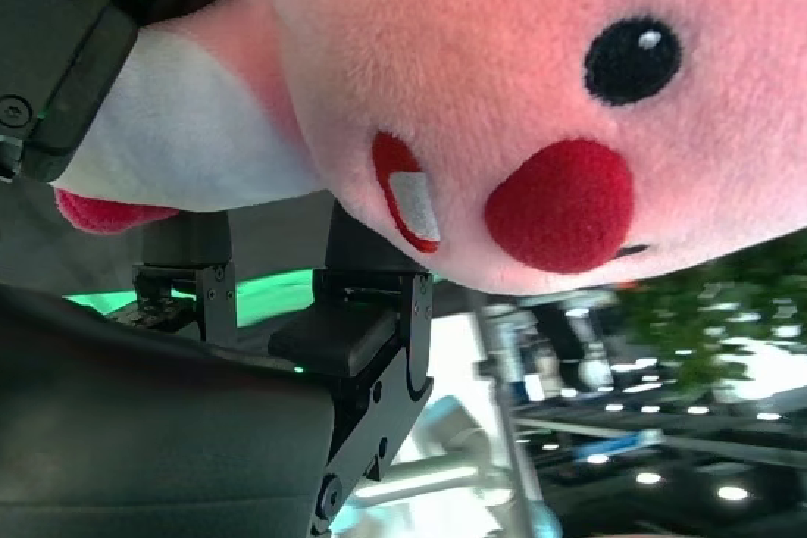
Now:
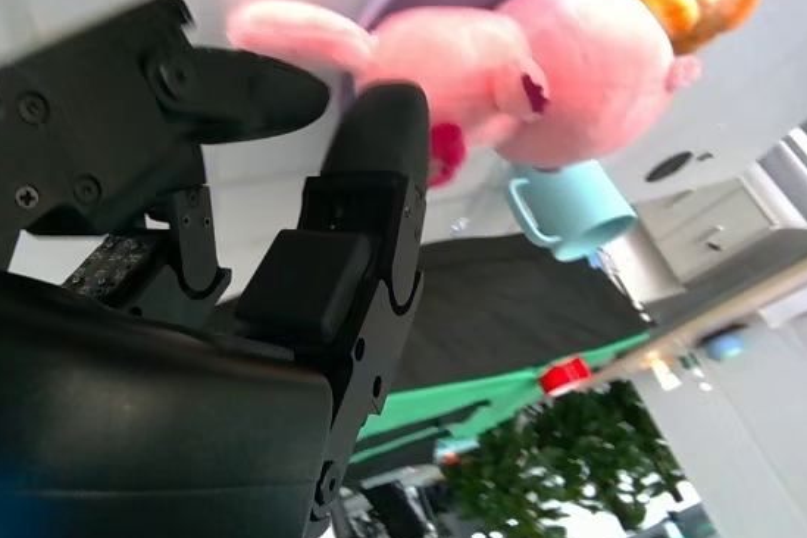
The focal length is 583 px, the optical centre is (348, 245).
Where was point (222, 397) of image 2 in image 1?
on the gripper
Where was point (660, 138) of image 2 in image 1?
out of view
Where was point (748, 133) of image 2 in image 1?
out of view
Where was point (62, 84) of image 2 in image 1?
on the gripper
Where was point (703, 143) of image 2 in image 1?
out of view
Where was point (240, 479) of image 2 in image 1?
on the gripper
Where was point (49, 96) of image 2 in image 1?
on the gripper
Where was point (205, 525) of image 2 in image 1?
on the gripper
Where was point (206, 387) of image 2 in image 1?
on the gripper
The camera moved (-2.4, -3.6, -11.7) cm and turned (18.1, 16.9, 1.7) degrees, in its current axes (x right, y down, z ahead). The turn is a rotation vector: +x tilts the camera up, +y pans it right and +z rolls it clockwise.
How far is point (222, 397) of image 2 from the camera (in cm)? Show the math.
Match in image 1: it moves with the camera, so can't triangulate
Depth ~ 7.2 cm
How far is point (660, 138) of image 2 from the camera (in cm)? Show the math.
Match in image 1: out of view, so can't triangulate
Depth ~ 63.3 cm
